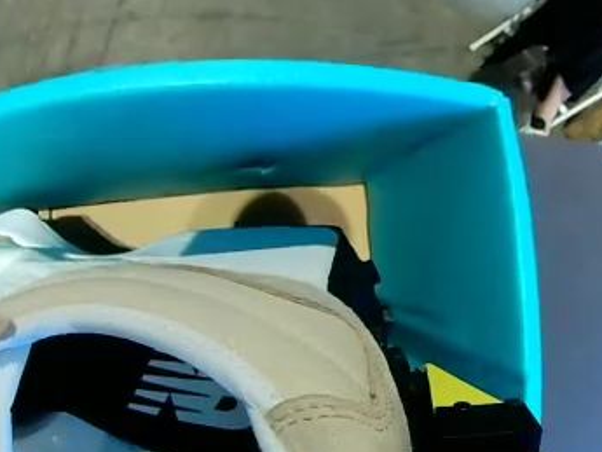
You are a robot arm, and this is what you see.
How much distance lies between pixel (398, 100) and pixel (276, 325), point to point? [mm]
74 millimeters.

Range to pixel (485, 271)? [mm]
115 millimeters.

distance from camera to pixel (510, 266)? [mm]
103 millimeters.

Pixel (398, 100) — depth? [mm]
105 millimeters.

So how far away from us is pixel (451, 164) in this picture? [mm]
133 millimeters.

Is pixel (276, 325) set back farther from the camera than pixel (594, 306)?
No.

Find the depth of pixel (173, 178). [mm]
178 millimeters.

